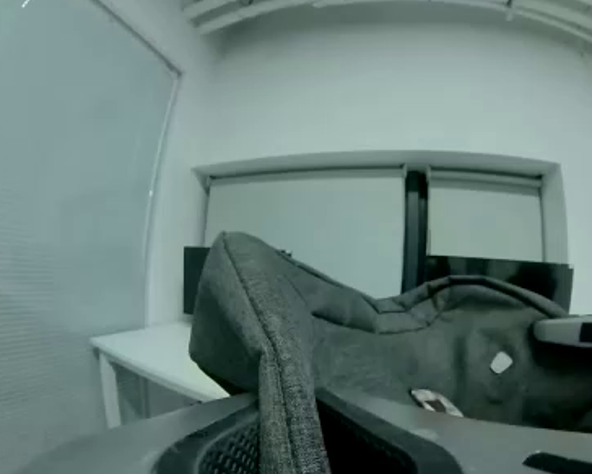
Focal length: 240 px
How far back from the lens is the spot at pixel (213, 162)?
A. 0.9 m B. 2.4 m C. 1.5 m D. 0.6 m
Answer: C
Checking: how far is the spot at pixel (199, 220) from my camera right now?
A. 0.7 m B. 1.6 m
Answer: B
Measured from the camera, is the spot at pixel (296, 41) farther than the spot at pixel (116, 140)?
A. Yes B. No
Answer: A
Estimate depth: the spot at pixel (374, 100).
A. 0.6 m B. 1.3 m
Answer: B
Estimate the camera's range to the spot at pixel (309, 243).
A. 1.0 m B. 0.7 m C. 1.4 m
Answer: C
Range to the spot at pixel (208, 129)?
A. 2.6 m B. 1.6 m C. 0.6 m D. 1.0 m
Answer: B
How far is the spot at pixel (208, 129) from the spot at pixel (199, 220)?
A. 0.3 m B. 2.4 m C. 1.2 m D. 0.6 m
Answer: D
